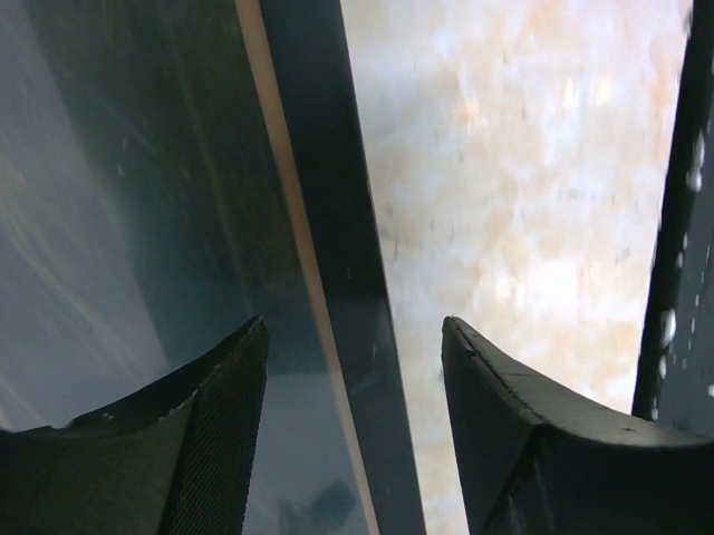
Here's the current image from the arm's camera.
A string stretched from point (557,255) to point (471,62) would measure 7 centimetres.
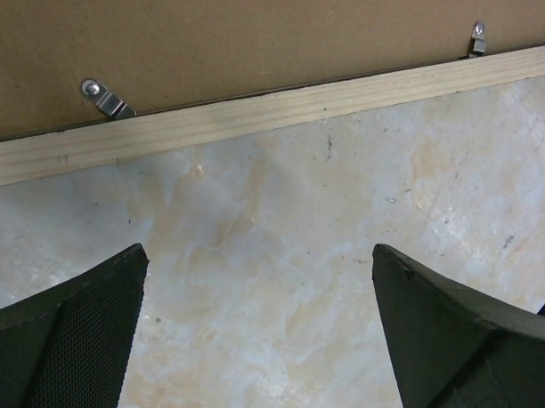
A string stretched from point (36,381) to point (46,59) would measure 12 centimetres.
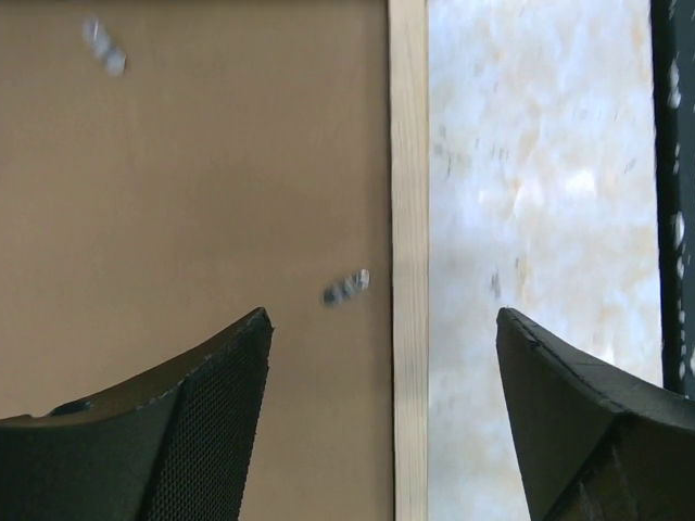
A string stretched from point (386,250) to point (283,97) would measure 8 centimetres.
